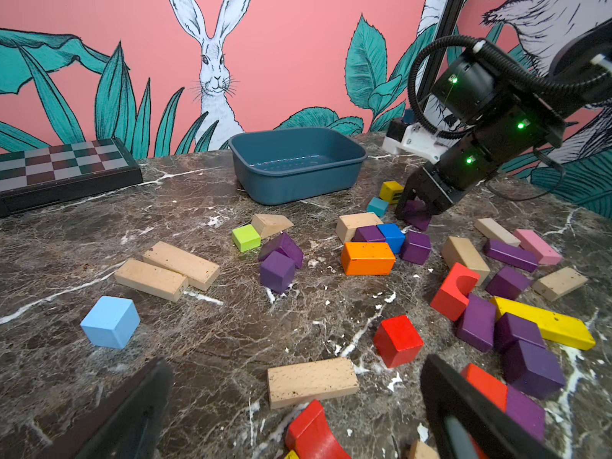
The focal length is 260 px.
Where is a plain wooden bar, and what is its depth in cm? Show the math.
Position in the image: (312, 382)
Opposite edges: (268, 389), (355, 373)
Span in pixels = √((355 − 268)² + (389 − 373)²) = 88 px
Real span ≈ 7.4 cm
Distance = focal length × real span ÷ span in pixels = 260 × 7.4 ÷ 88 = 21.9 cm
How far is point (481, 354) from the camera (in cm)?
26.2
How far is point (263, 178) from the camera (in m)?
0.39
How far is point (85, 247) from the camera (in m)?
0.32
